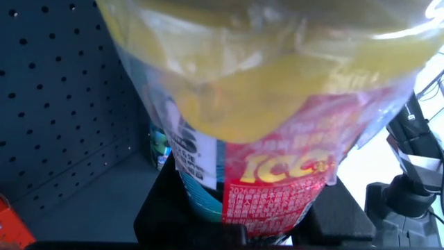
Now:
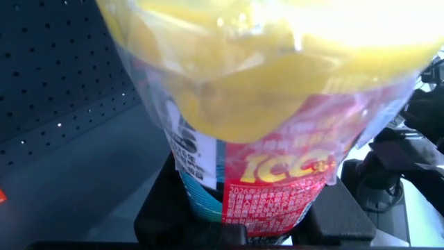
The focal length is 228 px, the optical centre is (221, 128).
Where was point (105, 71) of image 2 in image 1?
[133, 108]
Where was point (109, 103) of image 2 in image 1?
[135, 137]
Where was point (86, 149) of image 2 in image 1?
[114, 187]
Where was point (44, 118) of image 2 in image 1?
[75, 160]
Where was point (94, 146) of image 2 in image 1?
[121, 182]
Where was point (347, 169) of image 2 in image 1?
[373, 194]
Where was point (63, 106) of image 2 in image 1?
[93, 146]
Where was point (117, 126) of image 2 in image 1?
[143, 159]
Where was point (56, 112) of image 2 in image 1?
[86, 153]
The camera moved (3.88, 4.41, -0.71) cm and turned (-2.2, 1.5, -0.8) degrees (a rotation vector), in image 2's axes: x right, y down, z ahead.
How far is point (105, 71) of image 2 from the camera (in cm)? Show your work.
In image 1: (133, 108)
Lens distortion: small
Corrected for the turn = (133, 108) rotated by (2.2, -1.5, 0.8) degrees = (126, 98)
Disparity in y = 98 - 71 = 27 px
Pixels from centre = 98 - 128 = -30 px
Depth = (focal length * move down - pixels from centre * move ahead) / disparity = (228 * 4.41 - (-30) * (-0.71)) / 27 = (1005.48 - 21.3) / 27 = 984.18 / 27 = 36.5 cm
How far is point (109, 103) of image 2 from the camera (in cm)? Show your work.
In image 1: (135, 137)
Lens distortion: small
Corrected for the turn = (135, 137) rotated by (2.2, -1.5, 0.8) degrees = (128, 127)
Disparity in y = 127 - 103 = 24 px
Pixels from centre = 127 - 128 = -1 px
Depth = (focal length * move down - pixels from centre * move ahead) / disparity = (228 * 4.41 - (-1) * (-0.71)) / 24 = (1005.48 - 0.71) / 24 = 1004.77 / 24 = 41.9 cm
